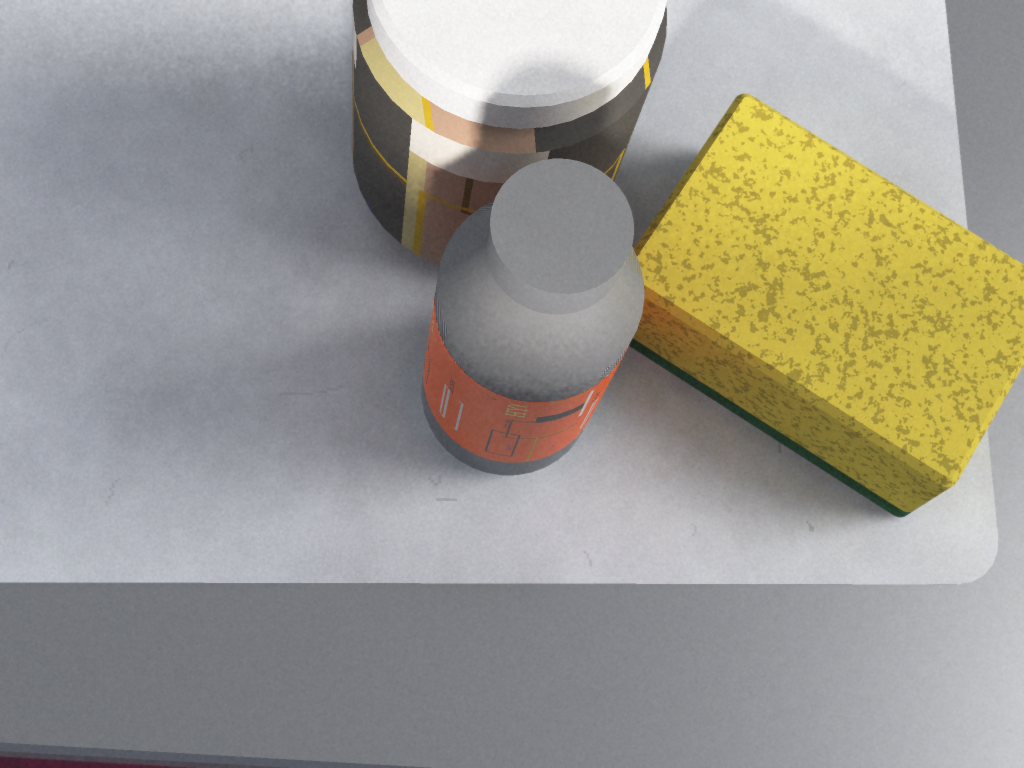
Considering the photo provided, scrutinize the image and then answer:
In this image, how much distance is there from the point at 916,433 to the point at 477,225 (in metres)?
0.134

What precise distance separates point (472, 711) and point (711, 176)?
0.155 m

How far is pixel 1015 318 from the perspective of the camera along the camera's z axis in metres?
0.433

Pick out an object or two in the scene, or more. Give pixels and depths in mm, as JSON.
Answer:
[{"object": "sponge", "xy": [830, 308], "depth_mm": 429}]

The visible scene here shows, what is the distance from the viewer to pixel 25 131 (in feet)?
1.525

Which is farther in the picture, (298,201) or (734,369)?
(298,201)

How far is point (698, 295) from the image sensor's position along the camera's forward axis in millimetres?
427

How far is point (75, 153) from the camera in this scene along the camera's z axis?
1.523ft

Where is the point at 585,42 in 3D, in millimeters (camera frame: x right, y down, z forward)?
(17, -77, 370)

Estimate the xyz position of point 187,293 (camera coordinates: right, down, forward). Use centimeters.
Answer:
(-9.0, -2.5, 45.6)

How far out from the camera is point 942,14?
0.504m

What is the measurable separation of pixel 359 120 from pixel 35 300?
10.6 cm

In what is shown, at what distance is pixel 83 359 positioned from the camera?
17.62 inches

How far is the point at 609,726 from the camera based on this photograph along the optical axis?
434 millimetres

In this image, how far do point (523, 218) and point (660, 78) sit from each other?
166 mm

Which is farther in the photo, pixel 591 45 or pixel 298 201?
pixel 298 201

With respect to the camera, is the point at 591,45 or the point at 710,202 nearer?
the point at 591,45

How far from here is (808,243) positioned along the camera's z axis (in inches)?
17.08
